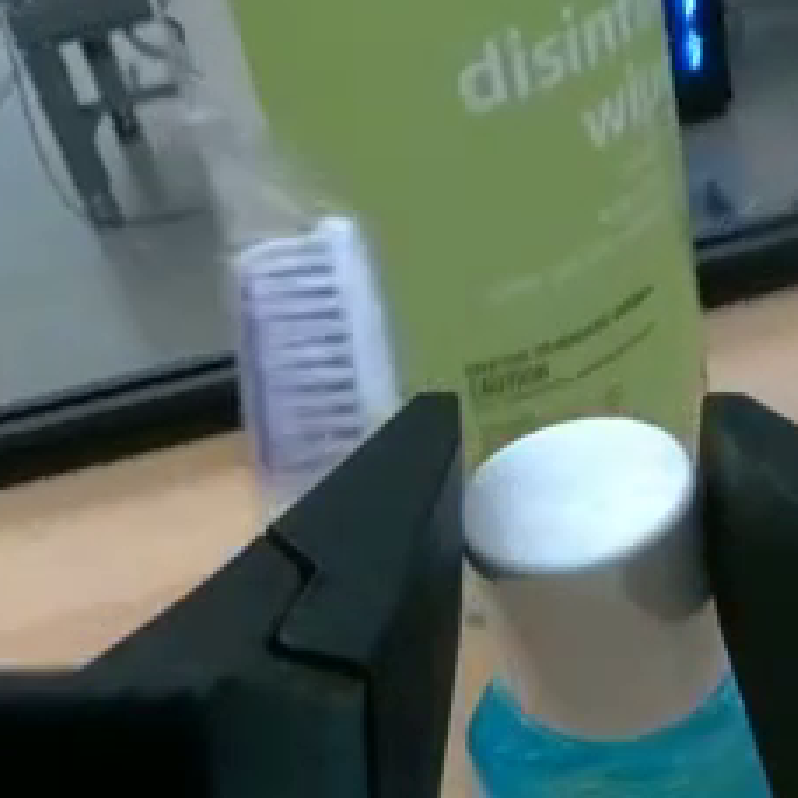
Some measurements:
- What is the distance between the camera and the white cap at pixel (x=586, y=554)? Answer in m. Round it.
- 0.10 metres.
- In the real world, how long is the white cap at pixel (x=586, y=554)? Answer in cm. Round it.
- 3 centimetres.
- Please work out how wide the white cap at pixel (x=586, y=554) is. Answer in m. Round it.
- 0.02 metres.
